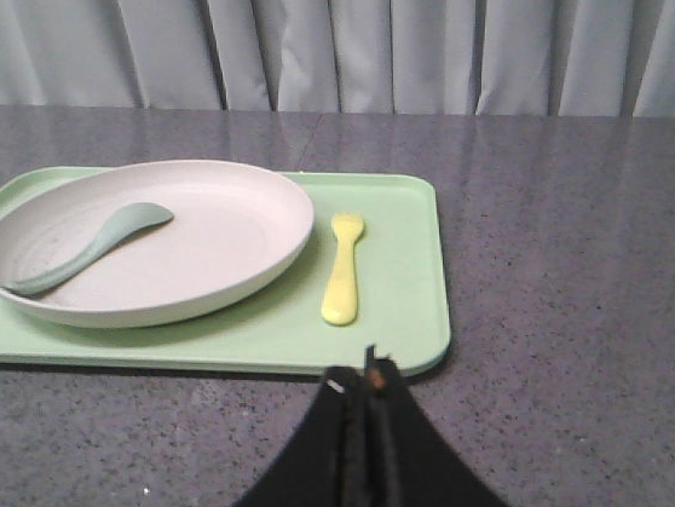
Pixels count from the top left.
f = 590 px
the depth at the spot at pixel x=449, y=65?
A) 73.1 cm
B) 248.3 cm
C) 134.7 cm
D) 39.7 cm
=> A)
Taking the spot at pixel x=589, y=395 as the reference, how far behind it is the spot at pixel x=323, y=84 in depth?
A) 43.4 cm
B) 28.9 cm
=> A)
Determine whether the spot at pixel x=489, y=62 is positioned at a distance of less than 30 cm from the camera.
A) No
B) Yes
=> A)
